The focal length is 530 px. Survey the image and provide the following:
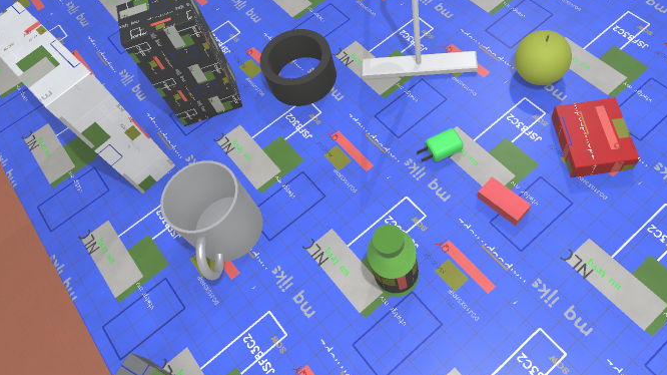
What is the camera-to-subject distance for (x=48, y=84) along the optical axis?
1.854ft

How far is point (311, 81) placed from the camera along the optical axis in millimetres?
710

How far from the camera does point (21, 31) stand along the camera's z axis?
2.001ft

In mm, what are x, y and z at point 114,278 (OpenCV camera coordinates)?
(-268, 111, 682)

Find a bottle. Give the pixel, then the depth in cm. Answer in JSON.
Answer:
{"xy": [393, 261], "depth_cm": 52.4}

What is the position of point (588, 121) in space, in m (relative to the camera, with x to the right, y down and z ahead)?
(0.309, -0.080, 0.629)

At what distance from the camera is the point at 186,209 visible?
2.169 feet

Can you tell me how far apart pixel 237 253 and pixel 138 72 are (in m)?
0.362

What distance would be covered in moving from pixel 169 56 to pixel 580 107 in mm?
505

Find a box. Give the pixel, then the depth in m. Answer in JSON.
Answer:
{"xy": [594, 137], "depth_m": 0.619}

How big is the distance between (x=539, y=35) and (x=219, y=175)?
433 mm

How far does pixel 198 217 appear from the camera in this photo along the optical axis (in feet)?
2.268

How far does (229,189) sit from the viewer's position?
678 mm

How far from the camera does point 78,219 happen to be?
0.731 meters

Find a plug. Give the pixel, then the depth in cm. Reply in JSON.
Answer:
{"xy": [443, 145], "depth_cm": 65.8}

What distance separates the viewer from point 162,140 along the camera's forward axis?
76.5 cm
